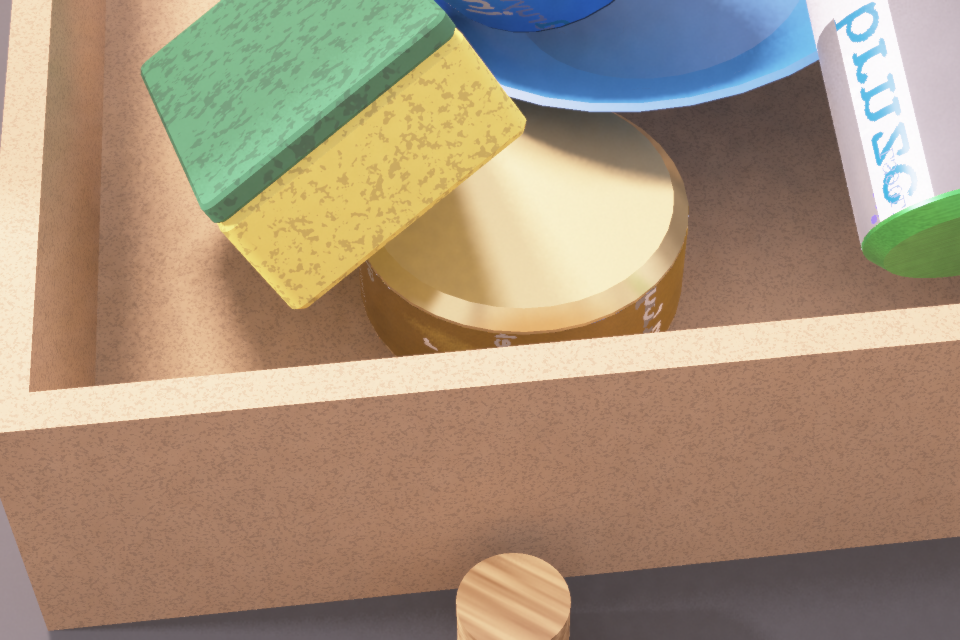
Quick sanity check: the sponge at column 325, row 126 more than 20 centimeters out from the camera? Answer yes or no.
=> Yes
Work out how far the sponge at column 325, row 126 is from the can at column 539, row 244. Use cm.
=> 7.5 centimeters
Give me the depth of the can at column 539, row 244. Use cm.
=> 45.6 centimeters
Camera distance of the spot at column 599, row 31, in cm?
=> 51.9 centimeters
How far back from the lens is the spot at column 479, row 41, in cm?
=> 51.1 centimeters
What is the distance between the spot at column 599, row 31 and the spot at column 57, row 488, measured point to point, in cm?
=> 21.3 centimeters
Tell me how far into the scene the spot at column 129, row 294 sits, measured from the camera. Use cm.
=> 49.3 centimeters
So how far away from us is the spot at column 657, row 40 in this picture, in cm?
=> 51.2 centimeters
